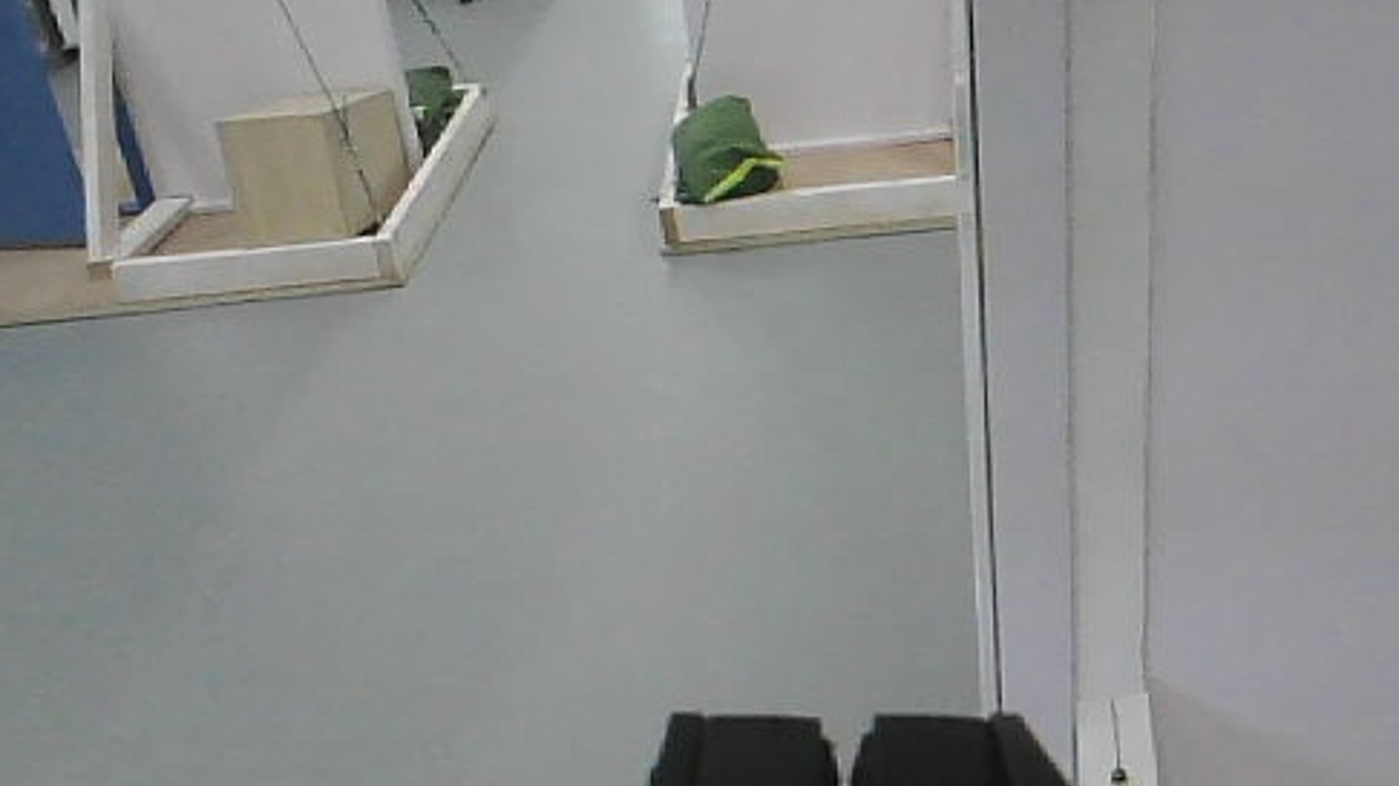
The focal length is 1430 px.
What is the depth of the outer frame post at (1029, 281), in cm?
54.2
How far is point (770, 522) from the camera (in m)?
1.909
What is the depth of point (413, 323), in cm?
268.2
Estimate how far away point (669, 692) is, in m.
1.757
